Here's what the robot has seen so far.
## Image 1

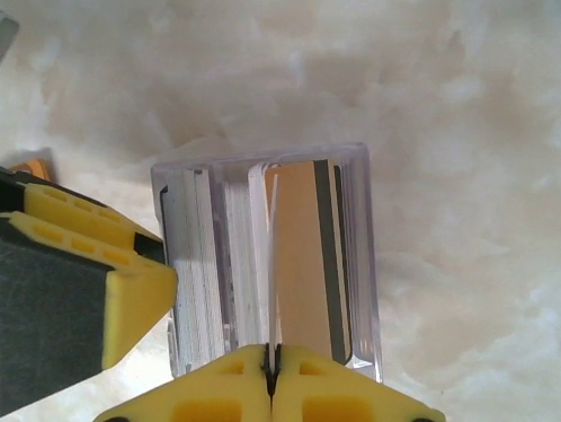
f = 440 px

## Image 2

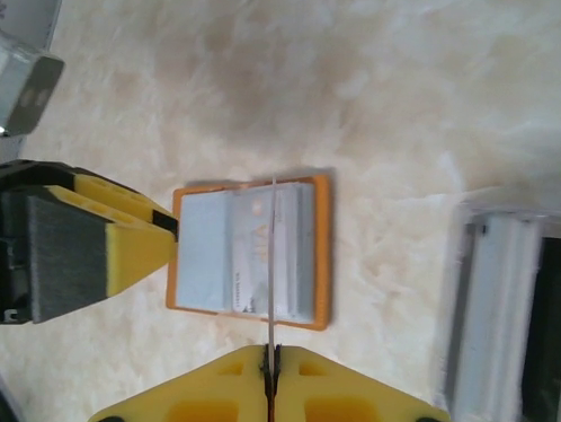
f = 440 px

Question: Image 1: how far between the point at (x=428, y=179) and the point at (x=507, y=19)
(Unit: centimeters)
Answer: About 7.8 cm.

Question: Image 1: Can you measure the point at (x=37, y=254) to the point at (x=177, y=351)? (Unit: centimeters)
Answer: About 8.7 cm.

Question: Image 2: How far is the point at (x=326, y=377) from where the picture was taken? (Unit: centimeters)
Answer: About 7.6 cm.

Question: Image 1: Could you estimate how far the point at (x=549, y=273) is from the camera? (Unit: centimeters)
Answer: About 20.1 cm.

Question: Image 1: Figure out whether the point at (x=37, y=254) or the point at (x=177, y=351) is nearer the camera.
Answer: The point at (x=37, y=254).

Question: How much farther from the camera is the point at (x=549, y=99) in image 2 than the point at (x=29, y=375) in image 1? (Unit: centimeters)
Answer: 9.5 cm.

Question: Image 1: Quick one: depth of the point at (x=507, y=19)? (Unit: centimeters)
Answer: About 19.4 cm.

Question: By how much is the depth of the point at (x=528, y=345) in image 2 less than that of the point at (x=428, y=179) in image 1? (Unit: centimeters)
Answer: 3.1 cm.

